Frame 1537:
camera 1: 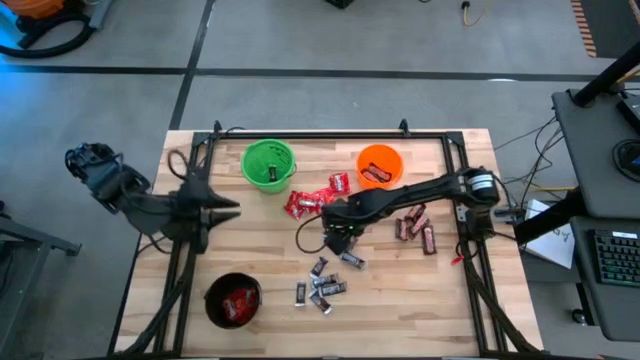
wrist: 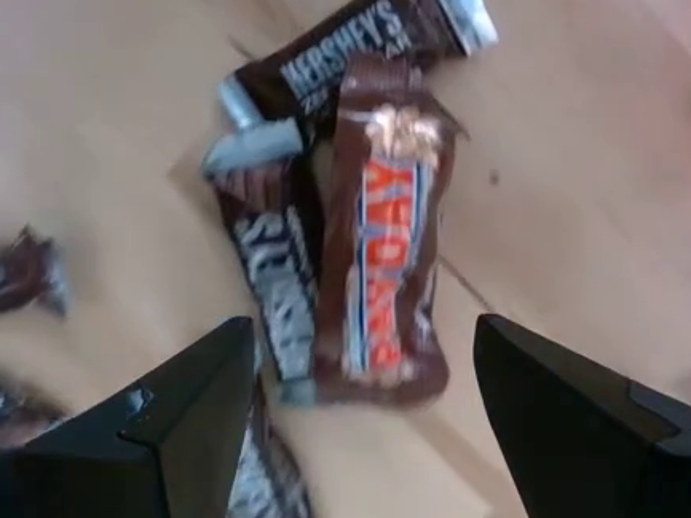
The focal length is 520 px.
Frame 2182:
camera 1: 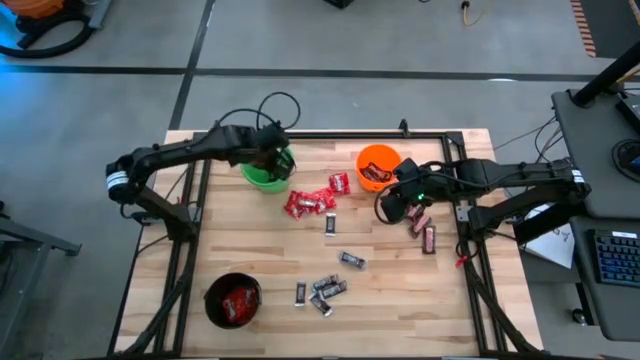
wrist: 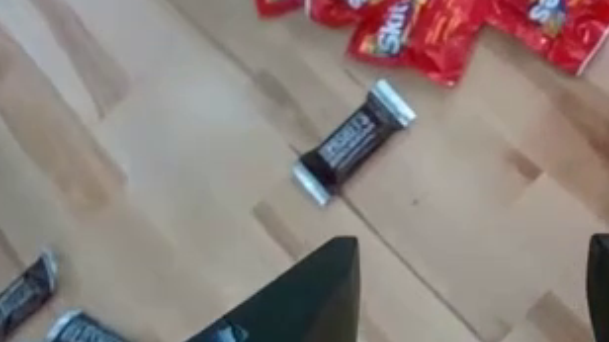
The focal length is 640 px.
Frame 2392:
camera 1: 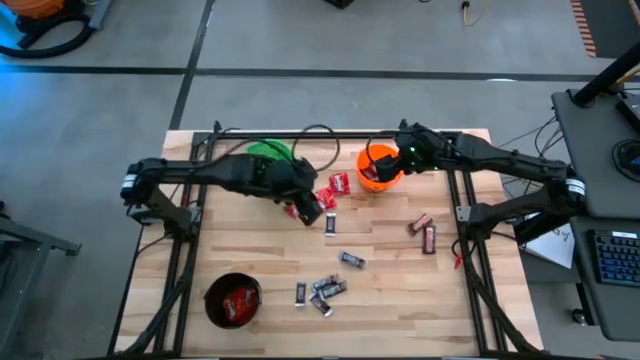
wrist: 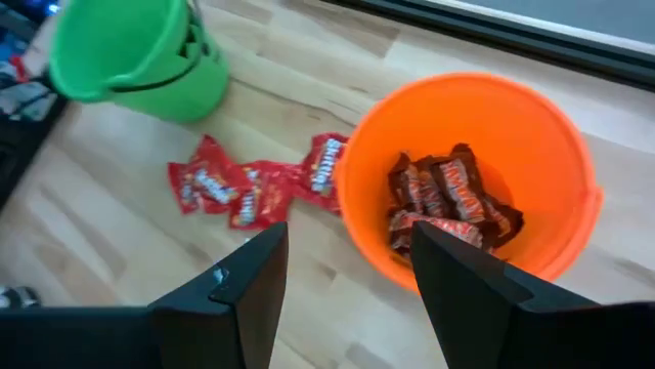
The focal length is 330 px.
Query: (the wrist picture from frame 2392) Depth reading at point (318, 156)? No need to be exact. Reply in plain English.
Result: Depth: 35 centimetres.
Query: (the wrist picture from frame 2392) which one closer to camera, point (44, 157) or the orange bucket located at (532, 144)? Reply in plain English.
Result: It's the orange bucket located at (532, 144).
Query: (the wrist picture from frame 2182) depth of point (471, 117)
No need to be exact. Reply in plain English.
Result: It's 35 centimetres away.
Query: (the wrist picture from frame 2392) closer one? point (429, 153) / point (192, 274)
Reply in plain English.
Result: Should be point (429, 153).
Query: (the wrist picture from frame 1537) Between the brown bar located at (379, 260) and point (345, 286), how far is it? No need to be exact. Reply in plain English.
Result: Best guess: 1 centimetre.
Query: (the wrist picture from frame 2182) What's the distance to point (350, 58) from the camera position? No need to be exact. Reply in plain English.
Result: That's 39 centimetres.
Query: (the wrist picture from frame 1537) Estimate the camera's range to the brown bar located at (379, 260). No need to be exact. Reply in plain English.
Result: The depth is 13 centimetres.
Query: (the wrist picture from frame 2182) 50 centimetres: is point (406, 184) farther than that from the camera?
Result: No.
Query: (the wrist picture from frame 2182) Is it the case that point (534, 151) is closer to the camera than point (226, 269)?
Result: Yes.
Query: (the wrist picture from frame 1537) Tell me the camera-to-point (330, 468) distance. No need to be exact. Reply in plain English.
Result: I'd say 18 centimetres.
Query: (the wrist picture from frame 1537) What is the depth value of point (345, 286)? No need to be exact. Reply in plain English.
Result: 13 centimetres from the camera.
